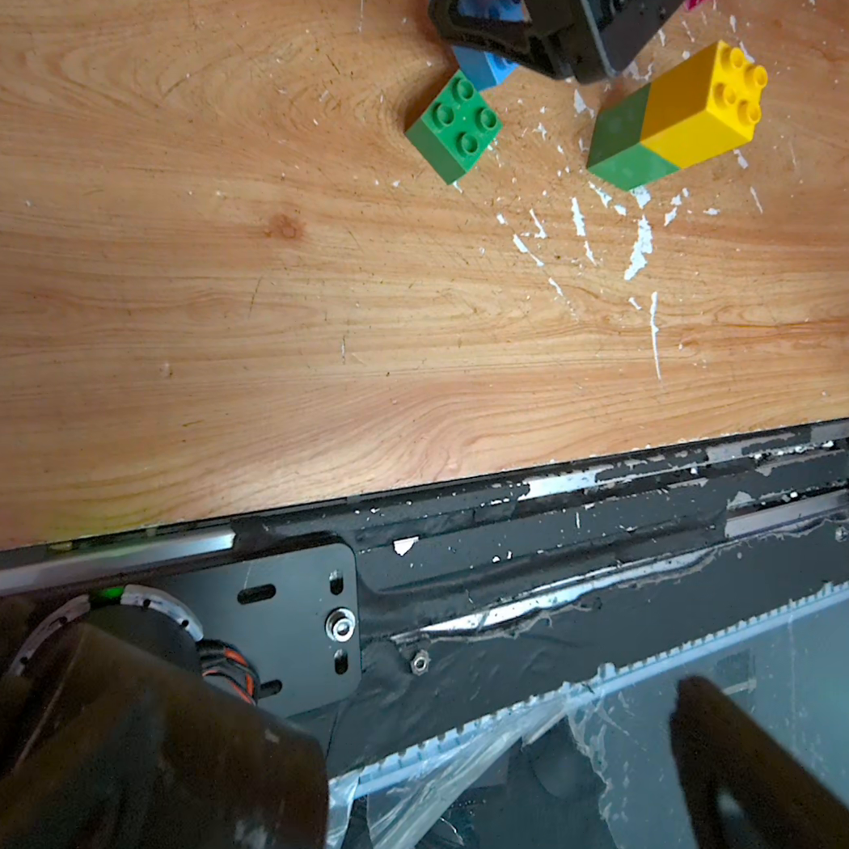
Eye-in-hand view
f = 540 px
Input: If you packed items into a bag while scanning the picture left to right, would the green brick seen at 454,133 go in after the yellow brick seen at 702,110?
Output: no
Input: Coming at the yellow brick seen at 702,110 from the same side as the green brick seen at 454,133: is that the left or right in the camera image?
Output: left
